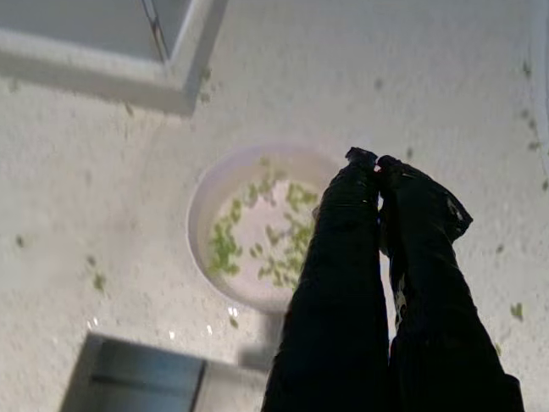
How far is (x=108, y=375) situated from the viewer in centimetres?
45.1

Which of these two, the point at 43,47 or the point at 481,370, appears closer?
the point at 481,370

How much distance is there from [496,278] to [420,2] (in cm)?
25.8

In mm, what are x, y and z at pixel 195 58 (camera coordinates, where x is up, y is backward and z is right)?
(113, -432, -60)

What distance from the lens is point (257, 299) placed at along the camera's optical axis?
1.300 ft

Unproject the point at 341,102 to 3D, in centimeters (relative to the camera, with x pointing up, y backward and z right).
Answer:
(8.6, -45.7, 5.6)

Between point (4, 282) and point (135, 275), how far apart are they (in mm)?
89

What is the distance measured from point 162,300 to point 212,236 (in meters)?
0.057

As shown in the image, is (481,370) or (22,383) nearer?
(481,370)

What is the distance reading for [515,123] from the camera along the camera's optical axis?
45.0cm

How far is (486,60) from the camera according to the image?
47.3cm

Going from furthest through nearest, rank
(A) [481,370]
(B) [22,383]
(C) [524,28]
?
(C) [524,28] > (B) [22,383] > (A) [481,370]

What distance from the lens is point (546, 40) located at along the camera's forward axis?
479 millimetres

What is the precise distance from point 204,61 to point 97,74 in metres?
0.083

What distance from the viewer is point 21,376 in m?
0.378

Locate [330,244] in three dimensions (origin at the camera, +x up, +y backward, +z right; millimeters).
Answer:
(-7, -105, 11)

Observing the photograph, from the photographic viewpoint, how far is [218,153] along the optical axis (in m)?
0.438

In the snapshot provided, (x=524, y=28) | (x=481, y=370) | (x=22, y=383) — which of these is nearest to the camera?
(x=481, y=370)

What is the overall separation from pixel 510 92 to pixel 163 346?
1.139 feet

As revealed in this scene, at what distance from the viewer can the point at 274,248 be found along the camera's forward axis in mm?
400

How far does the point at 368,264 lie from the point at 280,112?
364mm

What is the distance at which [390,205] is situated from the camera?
0.117 metres
